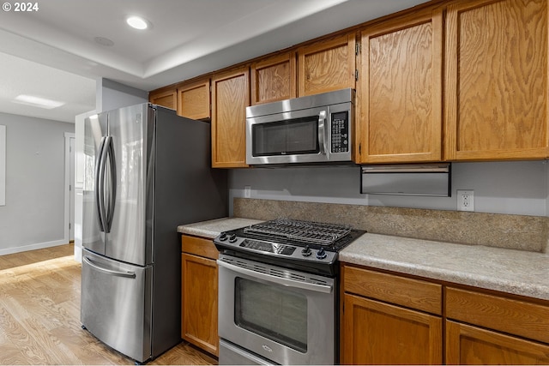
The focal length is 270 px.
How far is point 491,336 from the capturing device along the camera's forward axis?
1066mm

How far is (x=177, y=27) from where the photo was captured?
6.41 ft

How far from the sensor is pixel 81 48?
210cm

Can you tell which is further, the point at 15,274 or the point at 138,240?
the point at 15,274

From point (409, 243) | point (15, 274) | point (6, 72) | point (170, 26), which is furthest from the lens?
point (15, 274)

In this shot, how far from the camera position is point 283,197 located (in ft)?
7.80

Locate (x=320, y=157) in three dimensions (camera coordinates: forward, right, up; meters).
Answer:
(1.75, 0.29, 0.16)

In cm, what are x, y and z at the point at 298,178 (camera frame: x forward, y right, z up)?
(229, 20, 4)

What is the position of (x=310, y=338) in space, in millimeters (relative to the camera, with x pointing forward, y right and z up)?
(1441, 192, -818)

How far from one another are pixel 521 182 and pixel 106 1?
2.64 m

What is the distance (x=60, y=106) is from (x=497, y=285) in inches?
212

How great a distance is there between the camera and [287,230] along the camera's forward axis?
1.82m

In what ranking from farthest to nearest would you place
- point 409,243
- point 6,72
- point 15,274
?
1. point 15,274
2. point 6,72
3. point 409,243

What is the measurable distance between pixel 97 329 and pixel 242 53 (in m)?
2.41

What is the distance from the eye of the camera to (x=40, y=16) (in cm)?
180

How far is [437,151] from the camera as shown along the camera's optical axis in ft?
4.83

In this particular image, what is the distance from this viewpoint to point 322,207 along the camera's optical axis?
214cm

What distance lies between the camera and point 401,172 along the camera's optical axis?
176cm

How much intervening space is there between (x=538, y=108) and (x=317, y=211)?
54.3 inches

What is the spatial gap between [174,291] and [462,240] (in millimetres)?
1988

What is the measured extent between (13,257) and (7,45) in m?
4.10

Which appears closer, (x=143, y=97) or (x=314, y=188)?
(x=314, y=188)

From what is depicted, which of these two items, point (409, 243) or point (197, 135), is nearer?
point (409, 243)
